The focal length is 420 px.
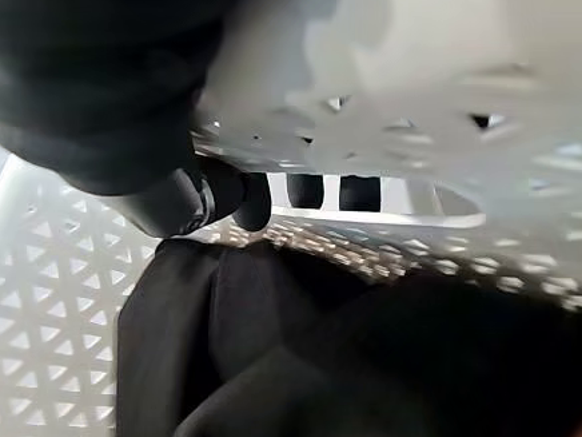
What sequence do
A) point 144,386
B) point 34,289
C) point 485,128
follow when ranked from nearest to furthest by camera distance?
point 485,128, point 144,386, point 34,289

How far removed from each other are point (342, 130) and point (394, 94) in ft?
0.051

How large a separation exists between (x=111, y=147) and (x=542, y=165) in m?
0.061

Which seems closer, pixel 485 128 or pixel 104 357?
pixel 485 128

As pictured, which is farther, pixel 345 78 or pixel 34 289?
pixel 34 289

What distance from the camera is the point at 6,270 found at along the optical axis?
0.163m

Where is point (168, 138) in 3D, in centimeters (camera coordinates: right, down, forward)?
(-2.0, -1.3, 7.0)

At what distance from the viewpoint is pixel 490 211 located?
75mm

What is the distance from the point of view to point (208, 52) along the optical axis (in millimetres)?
62

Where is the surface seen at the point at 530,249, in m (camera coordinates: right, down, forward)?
(0.048, 0.006, 0.082)

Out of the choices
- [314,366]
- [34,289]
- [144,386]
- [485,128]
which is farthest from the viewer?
[34,289]

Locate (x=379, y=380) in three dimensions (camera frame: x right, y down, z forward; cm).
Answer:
(2.0, 3.7, 9.5)

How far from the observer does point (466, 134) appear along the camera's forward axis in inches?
2.25

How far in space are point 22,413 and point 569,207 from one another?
0.633 ft

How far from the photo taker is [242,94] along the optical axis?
0.071m

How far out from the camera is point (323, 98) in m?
0.063

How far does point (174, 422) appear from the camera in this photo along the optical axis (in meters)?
0.116

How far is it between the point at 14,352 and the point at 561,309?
183mm

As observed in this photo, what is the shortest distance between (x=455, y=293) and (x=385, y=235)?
0.070ft

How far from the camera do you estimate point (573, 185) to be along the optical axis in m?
0.058

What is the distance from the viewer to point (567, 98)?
44 millimetres

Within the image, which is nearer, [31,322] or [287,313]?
[287,313]
